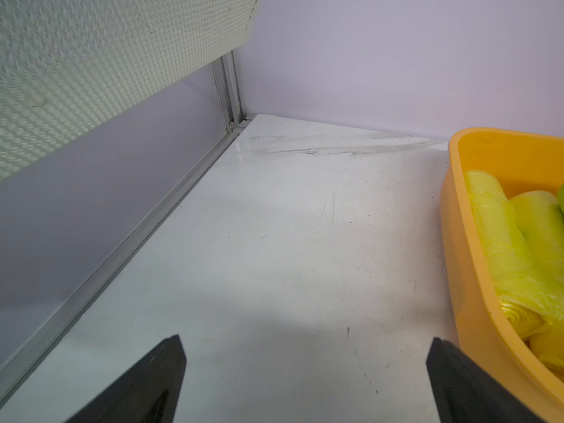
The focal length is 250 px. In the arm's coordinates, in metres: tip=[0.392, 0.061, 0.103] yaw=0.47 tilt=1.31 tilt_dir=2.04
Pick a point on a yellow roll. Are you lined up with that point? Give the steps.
Yellow roll: pixel (500, 242)
Where the gripper would land if it went straight down: (314, 410)
Offset right in the image ≈ 0.130 m
Offset up in the image ≈ 0.080 m
Image right, in the arm's axes = (cos(yaw), sin(yaw)) = (cos(0.47), sin(0.47)) = (0.892, 0.453)
Image up, in the arm's axes = (-sin(yaw), cos(yaw)) = (-0.453, 0.892)
Move = offset right · image right + offset up · image up = 0.130 · (0.892, 0.453) + 0.080 · (-0.453, 0.892) = (0.080, 0.130) m
New position = tip + move = (0.392, 0.061) + (0.080, 0.130) = (0.472, 0.191) m
Distance to move = √(0.080² + 0.130²) = 0.153 m
Lined up (within 0.02 m)? 0.153 ≥ 0.02, so no
